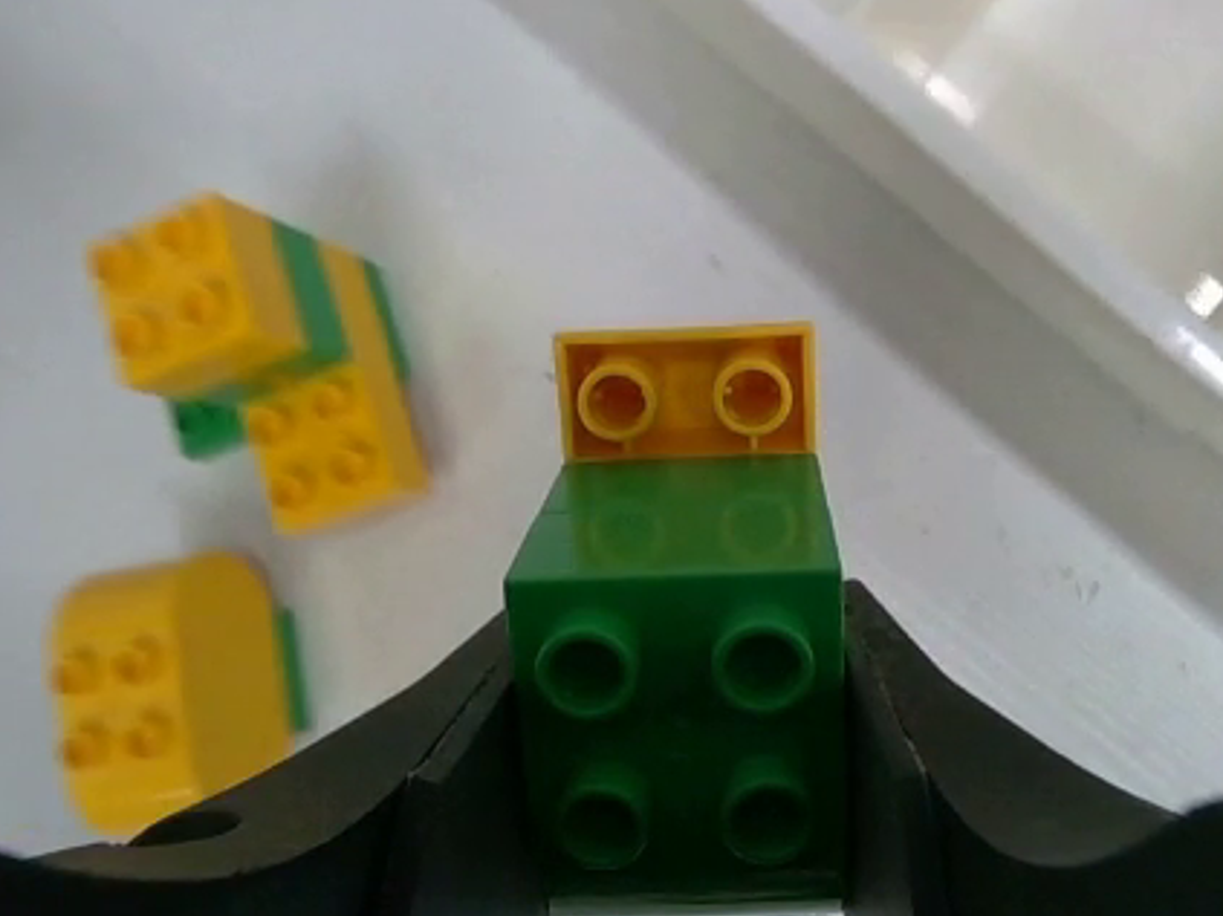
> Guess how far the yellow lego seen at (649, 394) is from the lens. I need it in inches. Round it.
5 in.
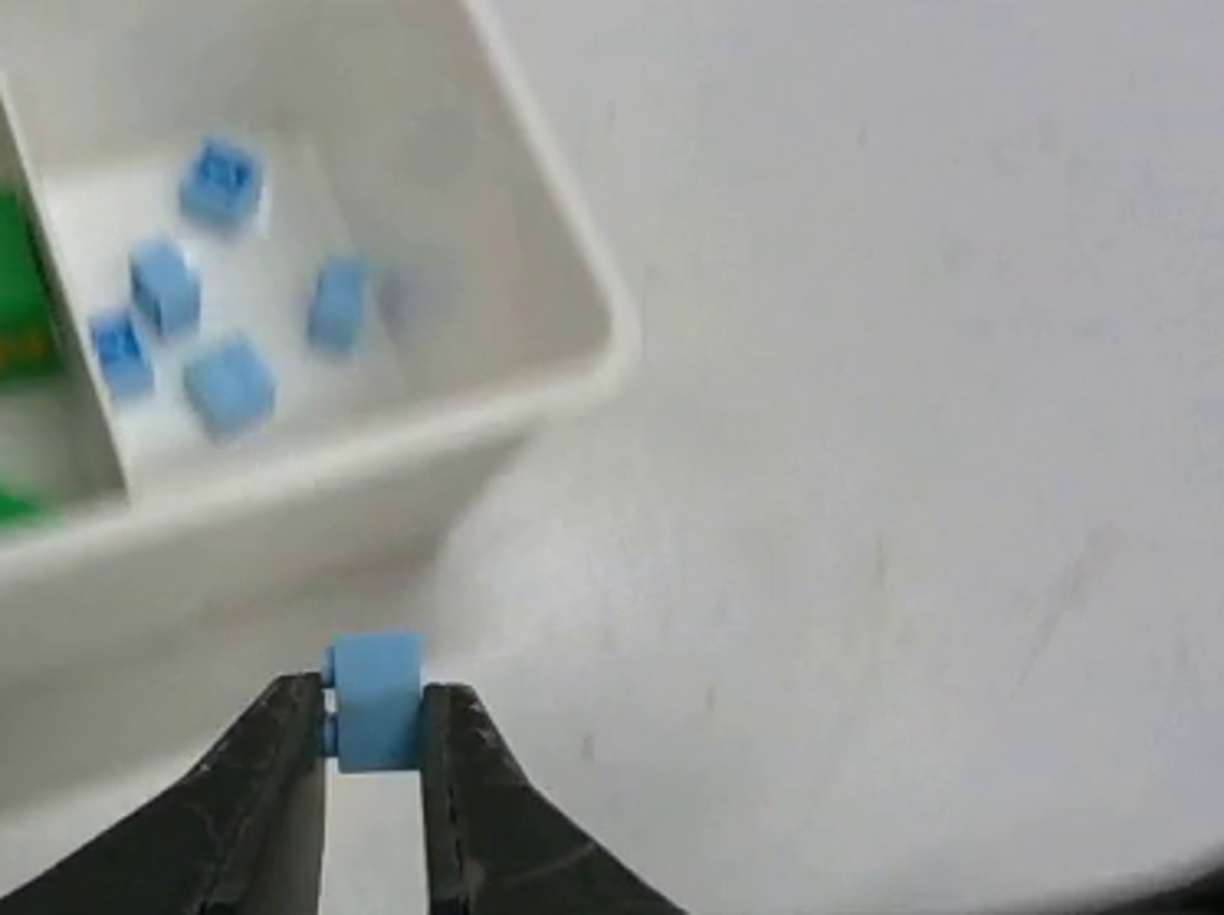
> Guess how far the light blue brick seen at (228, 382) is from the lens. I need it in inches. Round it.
12 in.
